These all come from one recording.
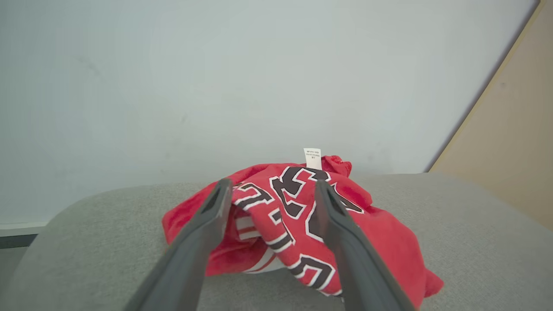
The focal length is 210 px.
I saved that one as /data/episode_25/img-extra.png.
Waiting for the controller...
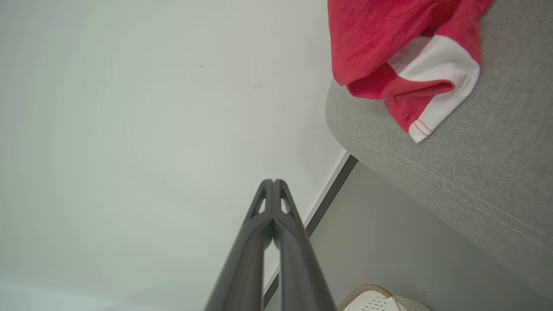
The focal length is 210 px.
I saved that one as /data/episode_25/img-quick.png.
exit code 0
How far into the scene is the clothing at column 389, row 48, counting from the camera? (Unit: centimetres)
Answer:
~16.9 centimetres
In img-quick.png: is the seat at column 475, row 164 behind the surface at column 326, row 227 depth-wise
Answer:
no
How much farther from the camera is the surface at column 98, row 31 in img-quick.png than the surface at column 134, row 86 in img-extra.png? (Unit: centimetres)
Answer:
11.0 centimetres
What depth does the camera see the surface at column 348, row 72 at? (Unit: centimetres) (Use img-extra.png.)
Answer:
~55.2 centimetres
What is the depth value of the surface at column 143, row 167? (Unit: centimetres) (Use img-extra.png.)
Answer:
~48.1 centimetres
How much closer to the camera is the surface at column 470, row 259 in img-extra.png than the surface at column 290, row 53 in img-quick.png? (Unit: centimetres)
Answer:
34.8 centimetres
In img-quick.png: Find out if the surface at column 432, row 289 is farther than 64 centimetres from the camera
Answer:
no
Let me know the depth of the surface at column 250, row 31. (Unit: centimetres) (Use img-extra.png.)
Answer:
~41.4 centimetres
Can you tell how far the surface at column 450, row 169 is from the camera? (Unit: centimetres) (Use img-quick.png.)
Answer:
~17.2 centimetres
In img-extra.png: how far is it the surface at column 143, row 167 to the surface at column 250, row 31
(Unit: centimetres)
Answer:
~37.6 centimetres
